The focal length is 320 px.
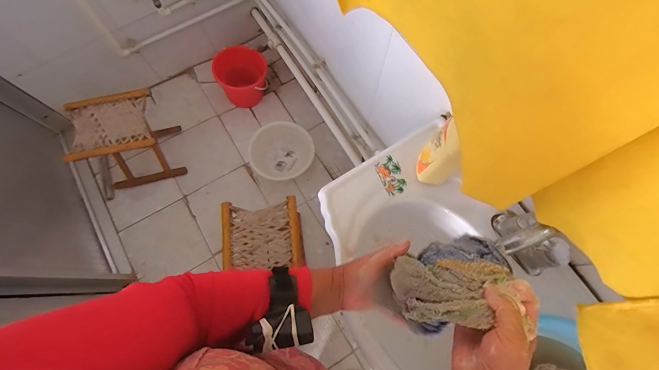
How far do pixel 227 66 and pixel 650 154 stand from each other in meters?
1.62

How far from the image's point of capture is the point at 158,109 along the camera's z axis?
1569 millimetres

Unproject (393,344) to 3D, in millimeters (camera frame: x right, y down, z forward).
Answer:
(129, 322, 646)

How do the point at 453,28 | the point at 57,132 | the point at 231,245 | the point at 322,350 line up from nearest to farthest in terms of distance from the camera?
the point at 453,28, the point at 231,245, the point at 322,350, the point at 57,132

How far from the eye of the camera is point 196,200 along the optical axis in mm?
1444

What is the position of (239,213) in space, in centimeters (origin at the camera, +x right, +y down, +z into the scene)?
(-30.6, 9.6, 108.0)

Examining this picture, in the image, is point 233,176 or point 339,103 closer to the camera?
point 339,103

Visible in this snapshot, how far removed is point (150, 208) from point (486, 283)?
146.8cm

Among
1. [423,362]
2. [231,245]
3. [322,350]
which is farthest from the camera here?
[322,350]

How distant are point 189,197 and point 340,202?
103.9 cm

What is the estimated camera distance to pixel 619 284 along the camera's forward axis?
33.7 cm

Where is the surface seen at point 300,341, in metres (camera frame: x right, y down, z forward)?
(-0.033, 0.178, 0.359)

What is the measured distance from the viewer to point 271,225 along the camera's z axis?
3.530 ft

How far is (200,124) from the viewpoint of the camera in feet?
5.16

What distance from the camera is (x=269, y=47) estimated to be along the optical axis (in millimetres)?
1569

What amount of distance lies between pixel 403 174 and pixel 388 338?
0.34m

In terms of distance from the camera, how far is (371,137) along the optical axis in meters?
1.21

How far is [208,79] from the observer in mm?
1778

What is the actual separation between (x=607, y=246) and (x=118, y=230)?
1614 mm

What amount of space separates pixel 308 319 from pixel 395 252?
0.472 ft

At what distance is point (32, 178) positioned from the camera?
1.36 metres

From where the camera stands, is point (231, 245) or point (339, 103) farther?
point (339, 103)

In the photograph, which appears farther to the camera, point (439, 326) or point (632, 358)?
point (439, 326)
